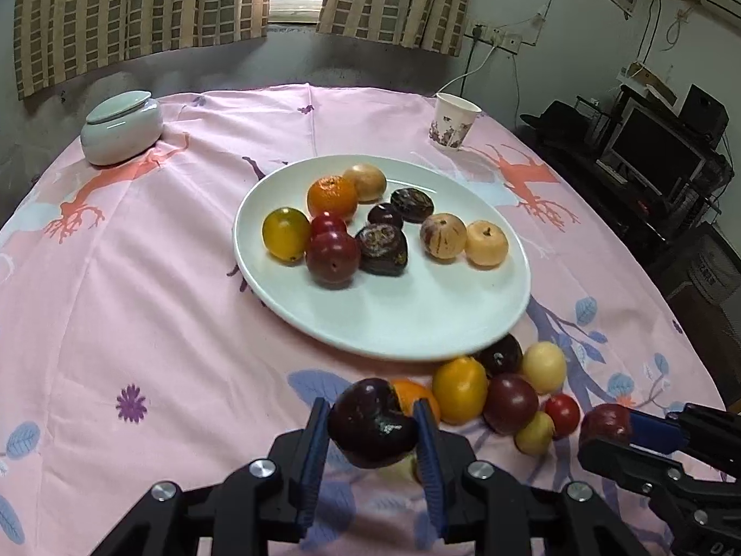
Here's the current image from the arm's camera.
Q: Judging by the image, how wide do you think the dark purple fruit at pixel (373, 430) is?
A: Close to 2.6 cm.
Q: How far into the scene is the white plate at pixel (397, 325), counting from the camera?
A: It's roughly 24.2 cm from the lens.
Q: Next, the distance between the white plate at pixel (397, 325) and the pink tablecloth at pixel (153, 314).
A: Estimated: 18.7 cm.
